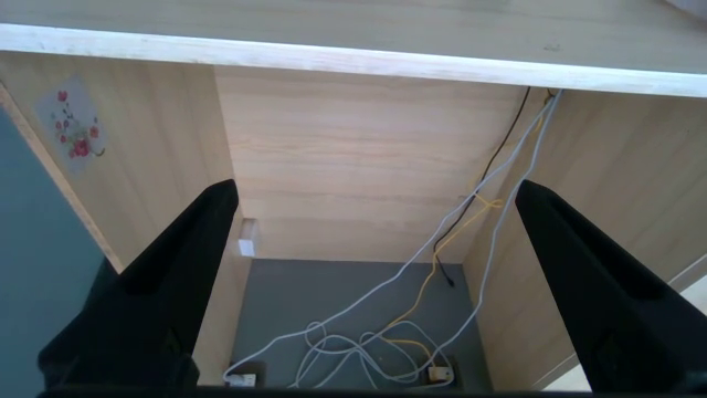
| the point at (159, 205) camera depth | 21 inches |
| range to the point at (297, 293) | 47 inches |
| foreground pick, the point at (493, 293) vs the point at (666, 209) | The point at (666, 209) |
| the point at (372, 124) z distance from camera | 35 inches |
